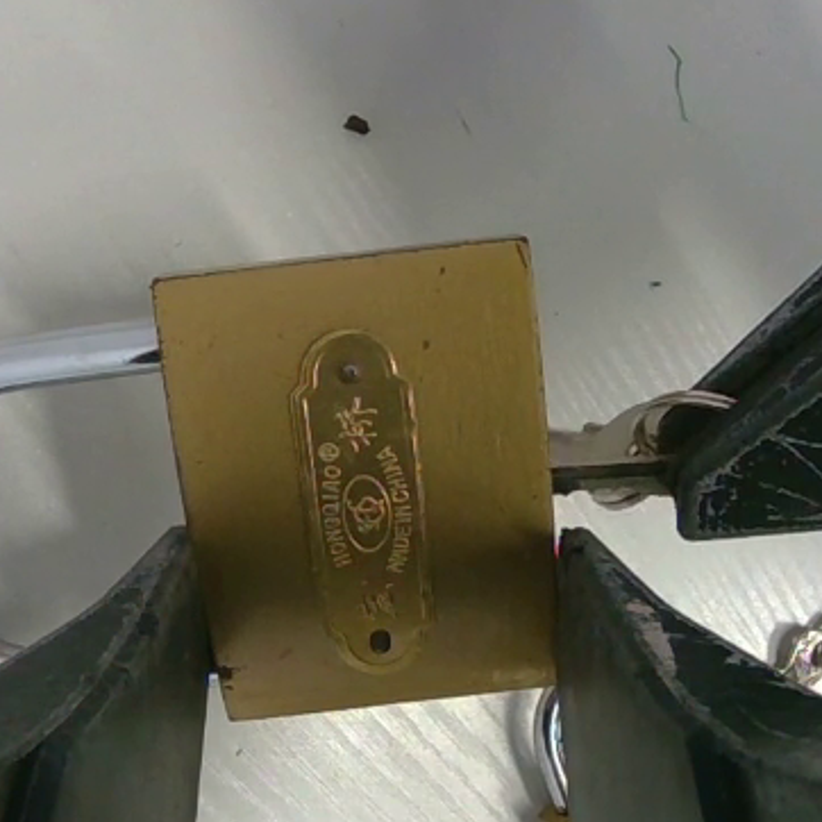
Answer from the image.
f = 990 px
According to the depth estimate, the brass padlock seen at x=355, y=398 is 5.1 inches from the camera.
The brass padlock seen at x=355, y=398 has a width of 1.9 inches.
